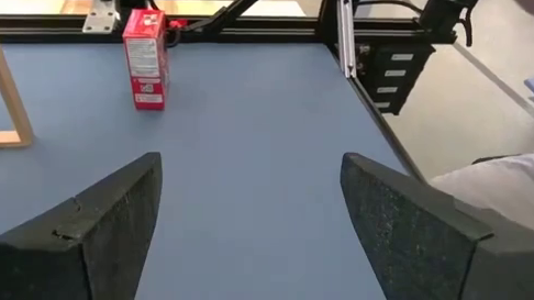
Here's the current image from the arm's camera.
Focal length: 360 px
Q: would 200 millimetres of forward travel leave the gripper short of the red box at (145, 29)
A: yes
